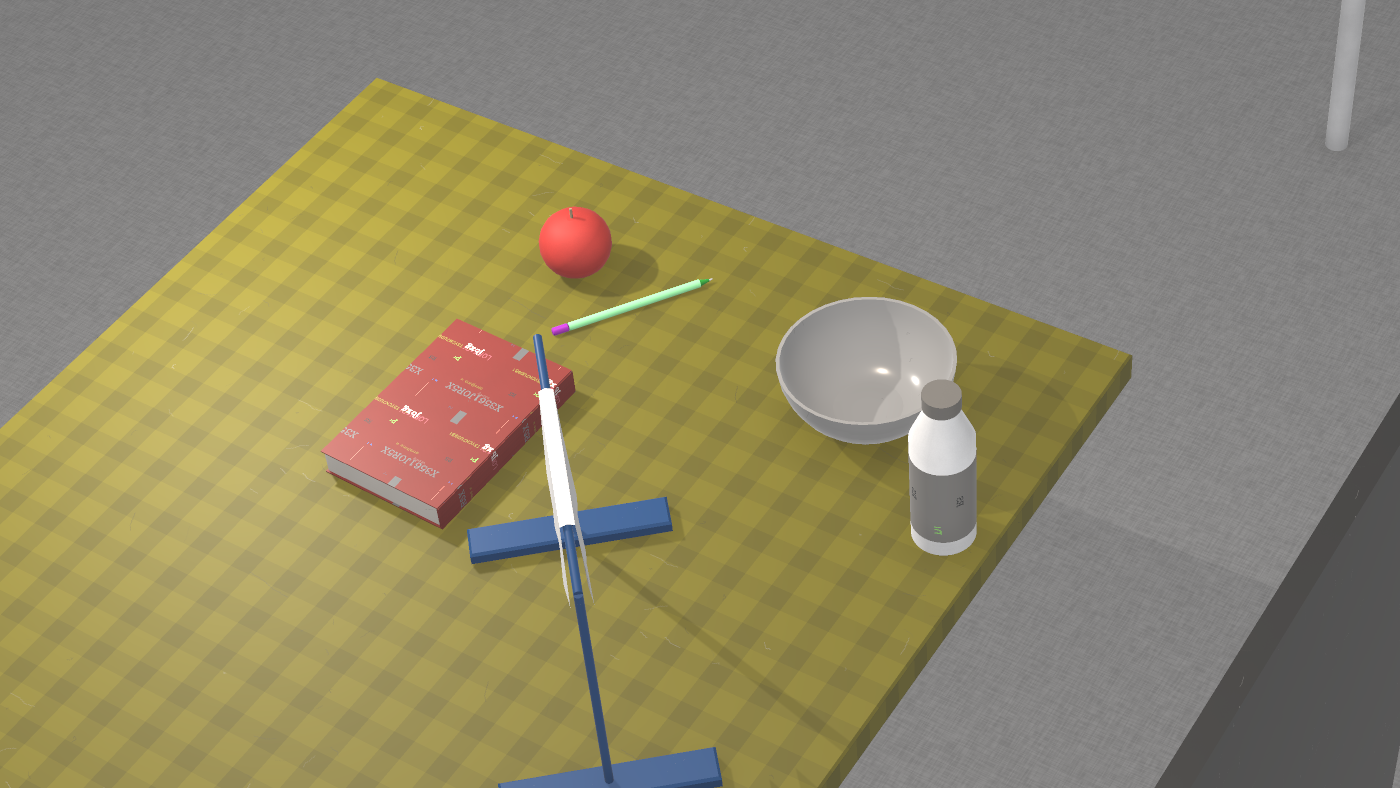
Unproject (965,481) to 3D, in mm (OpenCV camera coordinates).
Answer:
(200, 66, 2025)

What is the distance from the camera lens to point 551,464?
186.9 centimetres

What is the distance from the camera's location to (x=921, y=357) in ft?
7.209

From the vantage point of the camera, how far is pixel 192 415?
2248 millimetres

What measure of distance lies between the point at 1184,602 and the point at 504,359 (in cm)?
99.8

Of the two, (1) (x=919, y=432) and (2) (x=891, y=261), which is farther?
(2) (x=891, y=261)

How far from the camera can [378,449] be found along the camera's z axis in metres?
2.169

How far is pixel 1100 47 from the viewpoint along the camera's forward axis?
3582 millimetres

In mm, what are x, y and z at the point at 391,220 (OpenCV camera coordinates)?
(-276, -155, 2402)

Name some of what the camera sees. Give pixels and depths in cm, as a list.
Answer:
- bowl (863,367): 221.6 cm
- bottle (942,472): 201.0 cm

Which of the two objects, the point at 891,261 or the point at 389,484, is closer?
the point at 389,484

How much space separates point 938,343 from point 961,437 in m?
0.195

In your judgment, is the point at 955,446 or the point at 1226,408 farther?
the point at 1226,408

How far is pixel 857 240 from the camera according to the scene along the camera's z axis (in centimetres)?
335.2

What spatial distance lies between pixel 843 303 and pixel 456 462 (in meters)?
0.342

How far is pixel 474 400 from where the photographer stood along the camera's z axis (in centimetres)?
220.0

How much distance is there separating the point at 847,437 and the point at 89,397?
65.1cm

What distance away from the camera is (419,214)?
240.4cm
